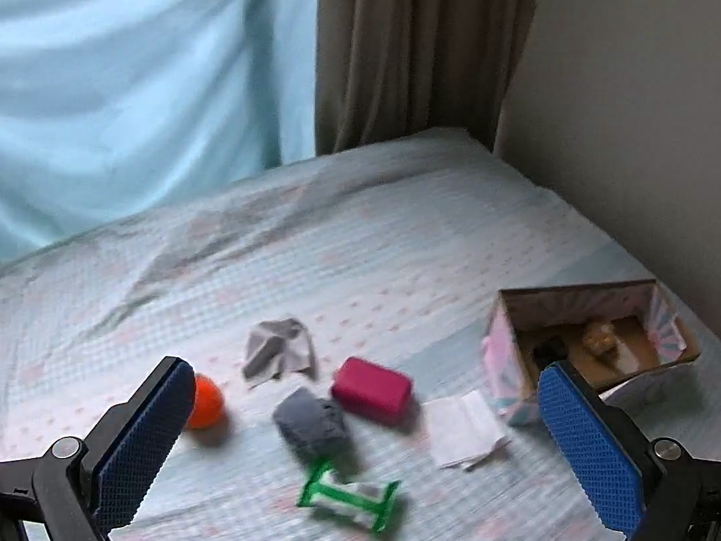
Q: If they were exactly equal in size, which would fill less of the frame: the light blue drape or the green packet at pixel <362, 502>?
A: the light blue drape
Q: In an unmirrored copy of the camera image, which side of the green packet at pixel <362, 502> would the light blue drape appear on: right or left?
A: left
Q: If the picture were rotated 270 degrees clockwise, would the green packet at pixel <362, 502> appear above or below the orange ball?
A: above
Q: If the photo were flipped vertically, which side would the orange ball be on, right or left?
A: left
